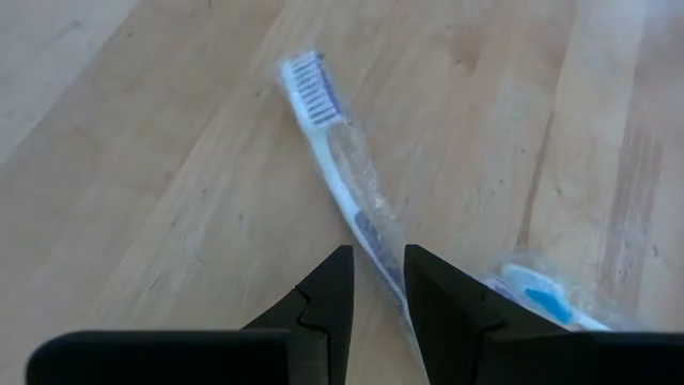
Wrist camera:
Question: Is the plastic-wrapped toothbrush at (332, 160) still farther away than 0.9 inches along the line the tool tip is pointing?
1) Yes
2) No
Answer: 1) Yes

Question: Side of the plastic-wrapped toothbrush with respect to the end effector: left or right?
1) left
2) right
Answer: 1) left

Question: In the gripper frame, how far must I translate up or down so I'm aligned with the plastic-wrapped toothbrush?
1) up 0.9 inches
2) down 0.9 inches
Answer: 1) up 0.9 inches

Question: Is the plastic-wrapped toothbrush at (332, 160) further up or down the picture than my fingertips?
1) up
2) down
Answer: 1) up

